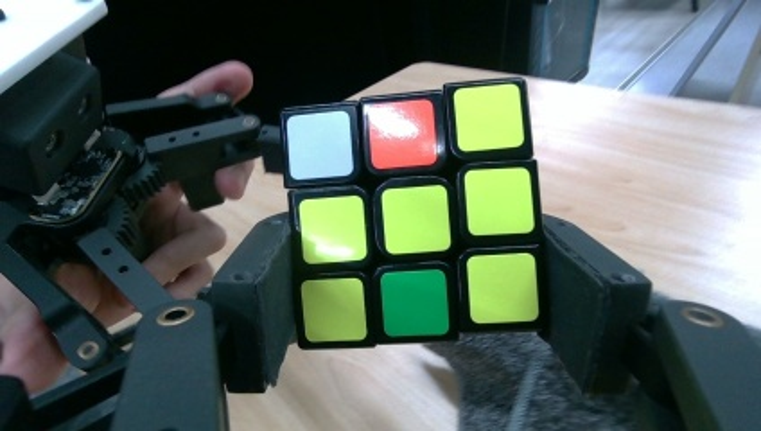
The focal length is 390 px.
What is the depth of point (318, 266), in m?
0.093
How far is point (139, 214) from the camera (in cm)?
17.0
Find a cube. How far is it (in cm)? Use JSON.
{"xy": [413, 216], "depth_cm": 9.1}
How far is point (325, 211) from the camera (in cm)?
9.3
